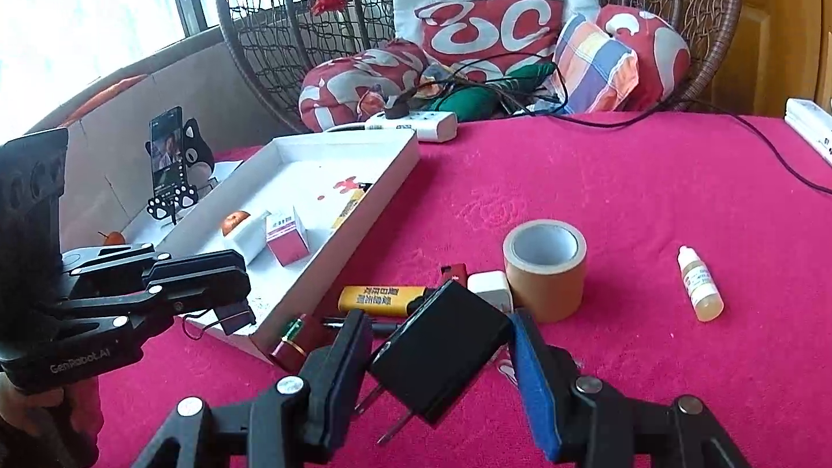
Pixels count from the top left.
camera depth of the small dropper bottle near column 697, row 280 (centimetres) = 19
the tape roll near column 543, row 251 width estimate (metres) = 0.05
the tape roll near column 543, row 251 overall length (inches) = 3
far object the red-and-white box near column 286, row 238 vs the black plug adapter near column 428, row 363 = red-and-white box
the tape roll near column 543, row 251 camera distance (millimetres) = 225
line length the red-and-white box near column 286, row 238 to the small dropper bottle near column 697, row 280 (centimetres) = 33
